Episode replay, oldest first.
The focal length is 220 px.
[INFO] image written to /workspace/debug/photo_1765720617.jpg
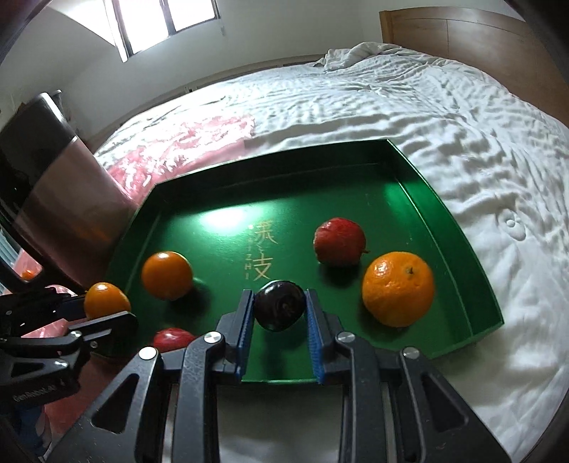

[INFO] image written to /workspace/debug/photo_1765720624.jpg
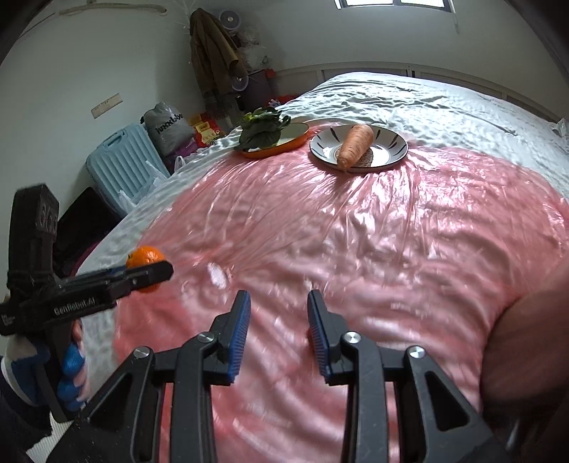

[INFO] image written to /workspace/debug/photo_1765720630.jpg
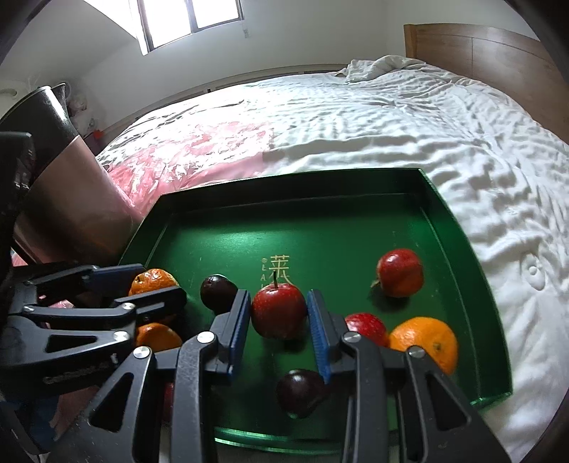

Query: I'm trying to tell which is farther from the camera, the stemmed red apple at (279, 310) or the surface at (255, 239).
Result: The surface at (255, 239)
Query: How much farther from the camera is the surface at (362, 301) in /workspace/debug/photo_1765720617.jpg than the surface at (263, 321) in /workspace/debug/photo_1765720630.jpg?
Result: 2.5 centimetres
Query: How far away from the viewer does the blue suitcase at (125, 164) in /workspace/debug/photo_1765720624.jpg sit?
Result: 107.8 centimetres
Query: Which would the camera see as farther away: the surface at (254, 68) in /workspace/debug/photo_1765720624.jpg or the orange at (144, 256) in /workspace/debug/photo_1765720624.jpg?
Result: The surface at (254, 68) in /workspace/debug/photo_1765720624.jpg
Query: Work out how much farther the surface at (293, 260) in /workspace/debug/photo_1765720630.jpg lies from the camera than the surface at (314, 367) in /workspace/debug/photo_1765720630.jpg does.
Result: 6.1 centimetres
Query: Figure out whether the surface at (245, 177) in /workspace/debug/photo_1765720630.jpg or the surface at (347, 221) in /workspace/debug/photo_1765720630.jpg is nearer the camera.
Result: The surface at (347, 221) in /workspace/debug/photo_1765720630.jpg
